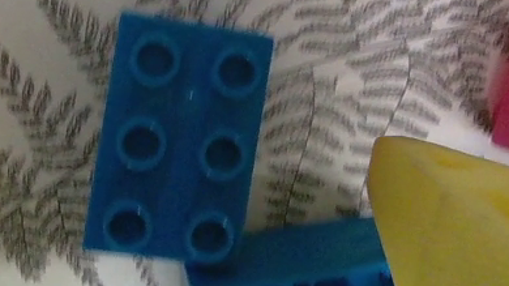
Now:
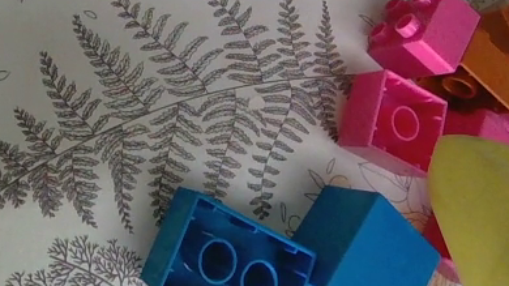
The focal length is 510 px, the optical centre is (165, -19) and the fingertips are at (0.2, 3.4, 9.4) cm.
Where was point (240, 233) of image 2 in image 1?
out of view
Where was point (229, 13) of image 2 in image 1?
out of view
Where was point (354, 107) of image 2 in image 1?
out of view
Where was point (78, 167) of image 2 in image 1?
[69, 210]
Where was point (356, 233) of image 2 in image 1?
out of view
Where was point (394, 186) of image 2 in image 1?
out of view
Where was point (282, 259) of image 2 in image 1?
out of view
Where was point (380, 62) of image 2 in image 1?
out of view
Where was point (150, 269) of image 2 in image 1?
out of view
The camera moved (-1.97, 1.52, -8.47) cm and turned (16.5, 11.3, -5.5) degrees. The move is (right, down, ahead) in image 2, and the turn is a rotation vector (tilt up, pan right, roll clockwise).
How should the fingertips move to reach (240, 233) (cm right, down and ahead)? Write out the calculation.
In image 1: out of view, so can't triangulate
Depth by eye ≈ 17.0 cm
Right of the camera = (x − centre x) × depth ÷ focal length = (240 − 165) × 17.0 ÷ 510 = 2.5 cm
Down from the camera = (y − centre y) × depth ÷ focal length = (233 − (-19)) × 17.0 ÷ 510 = 8.4 cm
Offset = (right, down, depth) − fingertips = (2.5, 8.4, 17.0) − (0.2, 3.4, 9.4) = (2.3, 5.0, 7.6) cm
Between the fingers? no
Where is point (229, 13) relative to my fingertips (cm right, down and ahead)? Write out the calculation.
In image 1: out of view, so can't triangulate
Depth by eye ≈ 21.0 cm
Right of the camera = (x − centre x) × depth ÷ focal length = (229 − 165) × 21.0 ÷ 510 = 2.6 cm
Down from the camera = (y − centre y) × depth ÷ focal length = (13 − (-19)) × 21.0 ÷ 510 = 1.3 cm
Offset = (right, down, depth) − fingertips = (2.6, 1.3, 21.0) − (0.2, 3.4, 9.4) = (2.4, -2.1, 11.6) cm
Between the fingers? no
